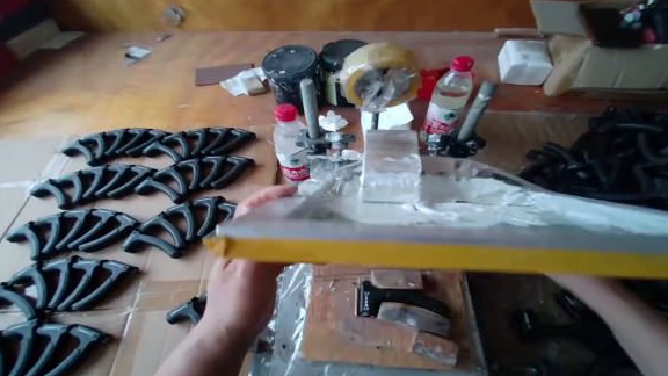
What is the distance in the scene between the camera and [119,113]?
3.049ft

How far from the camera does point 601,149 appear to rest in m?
0.725

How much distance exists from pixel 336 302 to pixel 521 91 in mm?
871

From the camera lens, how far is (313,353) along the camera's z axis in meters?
0.415

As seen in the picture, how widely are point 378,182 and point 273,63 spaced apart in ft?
1.839

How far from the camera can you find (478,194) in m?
0.379

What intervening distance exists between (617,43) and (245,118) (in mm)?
787

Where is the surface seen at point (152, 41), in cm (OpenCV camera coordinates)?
(-60.8, -64.6, 121.0)

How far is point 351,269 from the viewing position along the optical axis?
0.492 metres

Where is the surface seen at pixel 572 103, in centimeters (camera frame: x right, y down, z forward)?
(56.3, -26.6, 89.0)

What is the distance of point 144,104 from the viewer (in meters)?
0.958

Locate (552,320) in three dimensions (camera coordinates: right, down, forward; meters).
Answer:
(0.300, 0.245, 0.503)

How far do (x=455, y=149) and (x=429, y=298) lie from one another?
25.6cm

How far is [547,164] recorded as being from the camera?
0.690 m

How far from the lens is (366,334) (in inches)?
16.82

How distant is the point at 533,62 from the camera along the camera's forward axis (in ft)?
2.896
